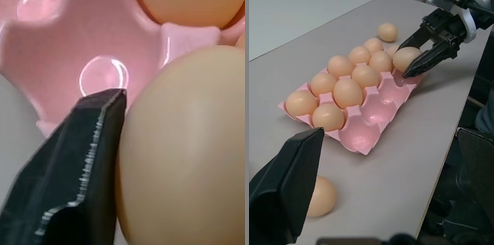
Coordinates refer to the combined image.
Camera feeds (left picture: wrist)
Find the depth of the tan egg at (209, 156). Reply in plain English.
The tan egg at (209, 156) is at a depth of 0.069 m.
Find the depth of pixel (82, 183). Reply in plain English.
Pixel (82, 183) is at a depth of 0.065 m.
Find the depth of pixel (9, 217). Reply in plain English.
Pixel (9, 217) is at a depth of 0.064 m.
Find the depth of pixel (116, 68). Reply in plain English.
Pixel (116, 68) is at a depth of 0.144 m.
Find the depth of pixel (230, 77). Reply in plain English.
Pixel (230, 77) is at a depth of 0.075 m.
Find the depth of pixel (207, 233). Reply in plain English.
Pixel (207, 233) is at a depth of 0.069 m.
